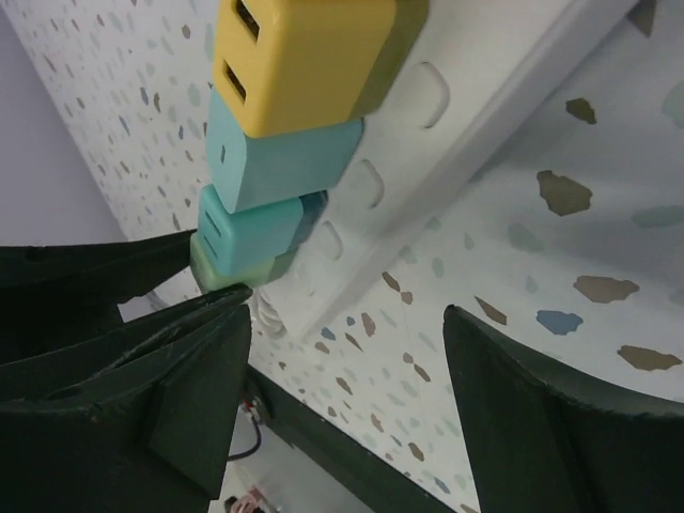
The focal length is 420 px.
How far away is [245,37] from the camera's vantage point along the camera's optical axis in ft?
0.317

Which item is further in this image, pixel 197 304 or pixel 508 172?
pixel 197 304

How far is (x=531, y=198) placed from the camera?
15.3 cm

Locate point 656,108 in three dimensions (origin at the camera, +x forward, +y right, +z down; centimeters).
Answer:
(11.4, 8.4, -4.3)

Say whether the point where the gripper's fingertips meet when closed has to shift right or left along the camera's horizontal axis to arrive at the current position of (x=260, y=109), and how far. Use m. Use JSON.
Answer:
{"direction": "left", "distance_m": 0.021}

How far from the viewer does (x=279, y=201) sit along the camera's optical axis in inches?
6.59

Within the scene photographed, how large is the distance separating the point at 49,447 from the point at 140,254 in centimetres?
15.9

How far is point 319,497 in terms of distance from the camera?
2.011ft

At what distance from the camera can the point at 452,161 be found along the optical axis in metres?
0.127

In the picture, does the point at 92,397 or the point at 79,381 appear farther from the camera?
the point at 79,381

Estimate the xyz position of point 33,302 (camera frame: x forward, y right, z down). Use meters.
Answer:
(0.181, -0.138, 0.017)

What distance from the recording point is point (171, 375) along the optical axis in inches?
3.36

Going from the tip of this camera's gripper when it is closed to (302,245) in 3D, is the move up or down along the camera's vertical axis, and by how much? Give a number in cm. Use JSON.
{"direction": "up", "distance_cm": 2.6}

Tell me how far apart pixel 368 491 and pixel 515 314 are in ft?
1.083

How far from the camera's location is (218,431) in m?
0.113

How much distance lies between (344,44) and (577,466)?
9.6cm

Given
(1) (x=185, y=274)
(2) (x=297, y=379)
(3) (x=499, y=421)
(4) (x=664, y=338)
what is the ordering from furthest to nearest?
(1) (x=185, y=274), (2) (x=297, y=379), (4) (x=664, y=338), (3) (x=499, y=421)

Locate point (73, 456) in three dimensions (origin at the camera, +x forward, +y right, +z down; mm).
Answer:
(55, -37, 26)

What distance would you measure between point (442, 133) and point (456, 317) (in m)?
0.058

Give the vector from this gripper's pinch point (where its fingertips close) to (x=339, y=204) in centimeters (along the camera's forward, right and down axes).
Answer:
(2.1, -0.3, -4.1)

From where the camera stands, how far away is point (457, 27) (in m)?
0.106

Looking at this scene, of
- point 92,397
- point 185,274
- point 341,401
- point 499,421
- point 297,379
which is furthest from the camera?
point 185,274

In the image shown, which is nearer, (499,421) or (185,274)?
(499,421)

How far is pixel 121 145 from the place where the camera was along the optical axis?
0.461 m

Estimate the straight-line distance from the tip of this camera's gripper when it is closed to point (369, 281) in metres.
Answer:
0.068

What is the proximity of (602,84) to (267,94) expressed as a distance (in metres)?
0.095

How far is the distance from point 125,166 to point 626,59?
1.671 feet
